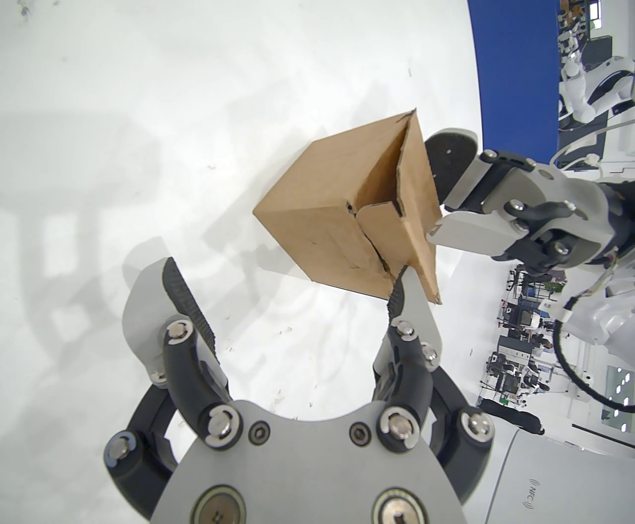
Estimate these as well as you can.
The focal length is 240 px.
[INFO] closer: the carton at (328, 219) or the spot at pixel (429, 328): the spot at pixel (429, 328)
[INFO] nearer item, the spot at pixel (79, 315) vs the spot at pixel (460, 49): the spot at pixel (79, 315)
[INFO] distance from camera to the spot at pixel (78, 294): 103 millimeters
[INFO] depth of the spot at pixel (405, 281): 105 millimeters
[INFO] the spot at pixel (51, 258) depth (from camera): 95 millimeters
